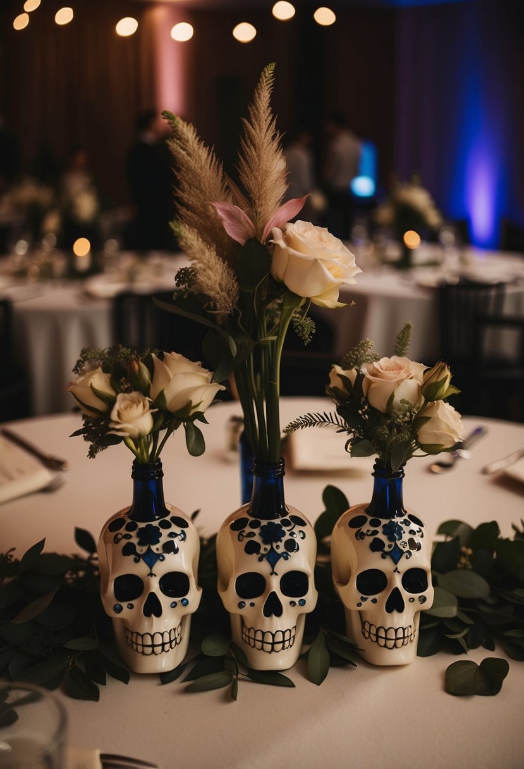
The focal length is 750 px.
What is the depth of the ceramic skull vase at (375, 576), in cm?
90.6
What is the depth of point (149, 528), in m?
0.880
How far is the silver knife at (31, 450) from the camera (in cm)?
157.6
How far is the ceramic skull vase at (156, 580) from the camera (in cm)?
88.6
